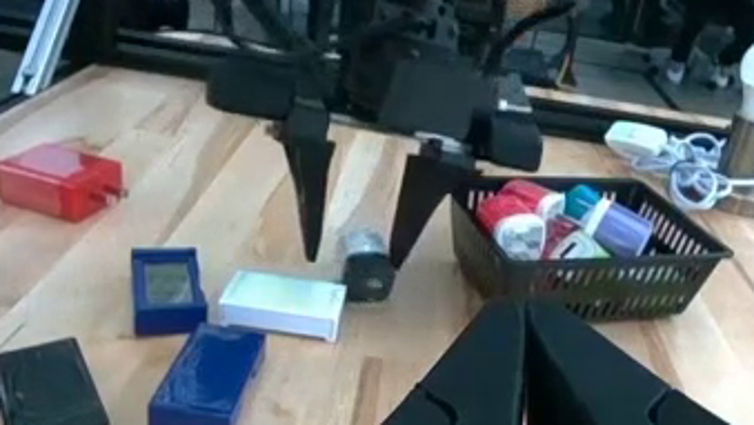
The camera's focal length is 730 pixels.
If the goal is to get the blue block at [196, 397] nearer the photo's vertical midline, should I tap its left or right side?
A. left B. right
A
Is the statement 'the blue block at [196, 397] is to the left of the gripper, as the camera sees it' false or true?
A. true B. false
A
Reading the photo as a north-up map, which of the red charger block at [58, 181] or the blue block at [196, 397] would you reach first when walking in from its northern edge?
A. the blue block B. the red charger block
B
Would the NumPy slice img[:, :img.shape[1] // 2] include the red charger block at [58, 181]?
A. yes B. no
A
